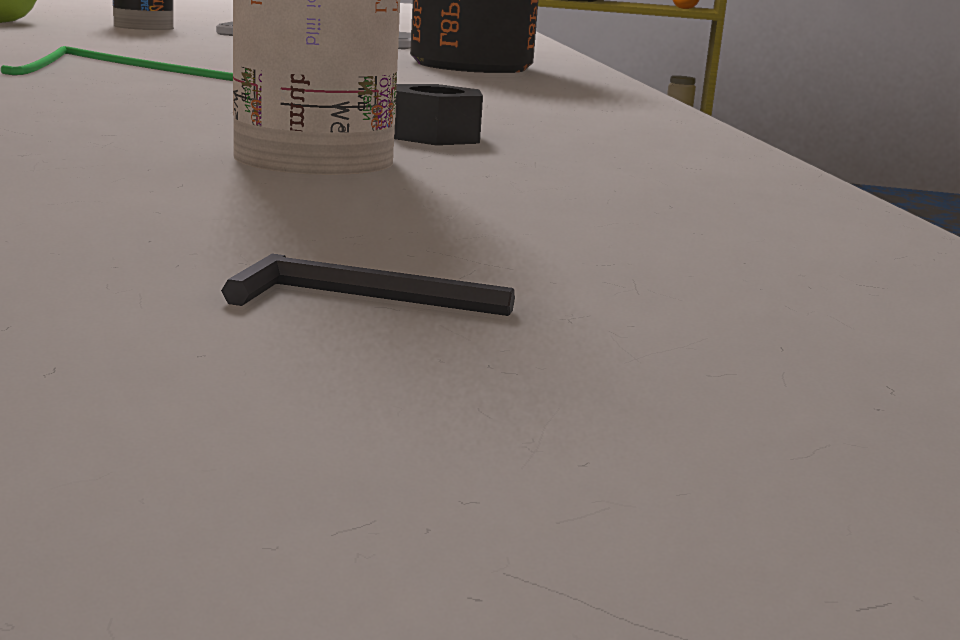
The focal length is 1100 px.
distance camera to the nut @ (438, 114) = 46 centimeters
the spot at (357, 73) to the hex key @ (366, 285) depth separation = 13 centimeters
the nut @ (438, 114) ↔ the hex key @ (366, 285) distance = 22 centimeters
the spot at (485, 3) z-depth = 73 centimeters
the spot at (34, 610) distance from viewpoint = 13 centimeters
